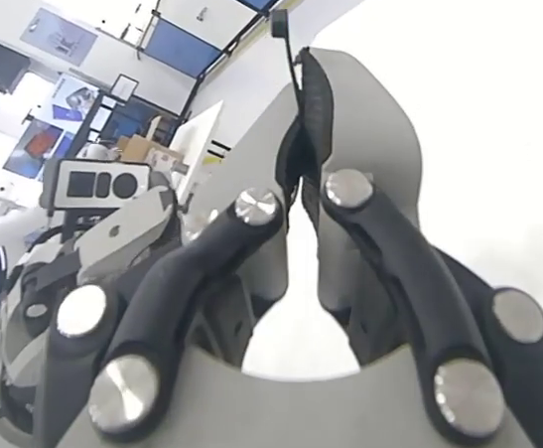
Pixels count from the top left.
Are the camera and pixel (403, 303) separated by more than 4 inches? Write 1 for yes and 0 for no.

0

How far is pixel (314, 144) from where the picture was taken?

4.3 inches

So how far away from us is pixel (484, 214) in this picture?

12.5 inches

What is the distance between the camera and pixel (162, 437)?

2.7 inches

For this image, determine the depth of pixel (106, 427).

2.7 inches

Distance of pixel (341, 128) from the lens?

3.9 inches

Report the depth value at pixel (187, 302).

3.2 inches

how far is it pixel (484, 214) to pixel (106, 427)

12.0 inches

